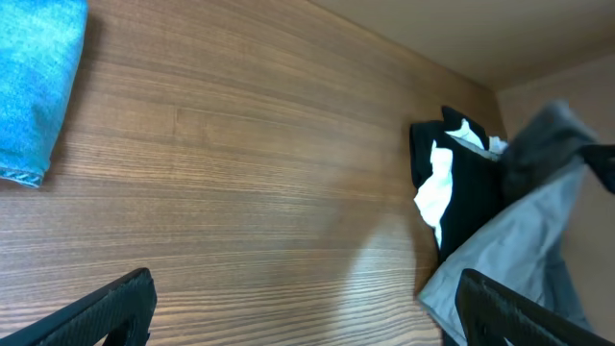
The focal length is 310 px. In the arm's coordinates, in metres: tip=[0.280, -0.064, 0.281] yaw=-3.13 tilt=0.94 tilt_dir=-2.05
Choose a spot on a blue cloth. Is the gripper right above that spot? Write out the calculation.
Blue cloth: at (41, 23)
Going straight down, the gripper lands at: (155, 281)
Error right in the picture: about -0.146 m
Error up in the picture: about 0.236 m
Picture right, in the arm's axes = (cos(yaw), sin(yaw)) = (cos(-3.13), sin(-3.13)) = (-1.000, -0.012)
Picture up, in the arm's axes = (-sin(yaw), cos(yaw)) = (0.012, -1.000)
Move = error right * picture right + error up * picture up = -0.146 * (-1.000, -0.012) + 0.236 * (0.012, -1.000) = (0.149, -0.234) m
Target = tip + move = (0.280, -0.064) + (0.149, -0.234) = (0.429, -0.298) m
Length of the move = sqrt(0.149^2 + (-0.234)^2) = 0.277 m
Lined up (within 0.02 m)? 0.277 >= 0.02, so no
